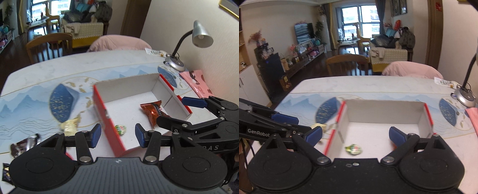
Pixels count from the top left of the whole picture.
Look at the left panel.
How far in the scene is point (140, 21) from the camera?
79.64 inches

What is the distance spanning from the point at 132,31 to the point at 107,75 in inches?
86.46

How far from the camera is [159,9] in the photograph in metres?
0.809

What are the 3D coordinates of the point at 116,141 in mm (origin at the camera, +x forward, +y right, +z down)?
(255, -6, 99)

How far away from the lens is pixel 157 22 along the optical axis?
36.37 inches

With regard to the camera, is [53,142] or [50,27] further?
[50,27]

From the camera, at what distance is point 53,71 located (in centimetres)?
47.7

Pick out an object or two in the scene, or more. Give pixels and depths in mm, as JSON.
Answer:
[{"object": "silver desk lamp", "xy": [200, 34], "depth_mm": 391}, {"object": "pink-covered chair", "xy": [119, 42], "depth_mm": 813}, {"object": "white packet", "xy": [155, 53], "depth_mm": 792}, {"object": "orange snack packet", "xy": [152, 112], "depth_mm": 372}, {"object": "wooden chair", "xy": [49, 45], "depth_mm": 2054}, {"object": "small green-and-white candy", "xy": [120, 129], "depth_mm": 343}]

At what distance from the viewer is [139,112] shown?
419mm

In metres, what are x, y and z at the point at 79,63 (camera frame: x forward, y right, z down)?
(0.548, -0.204, -0.192)

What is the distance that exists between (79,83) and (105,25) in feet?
5.999

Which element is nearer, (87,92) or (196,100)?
(196,100)

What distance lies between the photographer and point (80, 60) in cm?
56.3

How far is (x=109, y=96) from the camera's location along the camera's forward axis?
397 mm

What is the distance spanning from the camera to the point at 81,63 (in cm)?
55.0

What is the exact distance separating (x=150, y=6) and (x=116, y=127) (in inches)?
50.99

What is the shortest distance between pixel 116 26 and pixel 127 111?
83.58 inches

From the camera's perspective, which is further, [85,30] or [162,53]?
[85,30]
